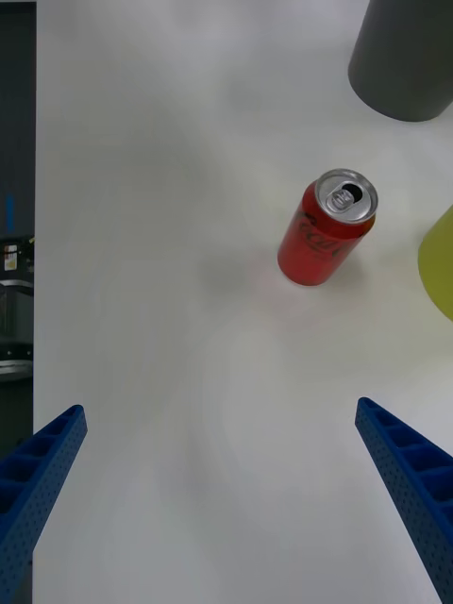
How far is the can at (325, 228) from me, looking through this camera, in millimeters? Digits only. 308
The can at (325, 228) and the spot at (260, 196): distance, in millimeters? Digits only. 163
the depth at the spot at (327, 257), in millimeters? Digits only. 339
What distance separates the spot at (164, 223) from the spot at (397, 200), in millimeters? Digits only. 297
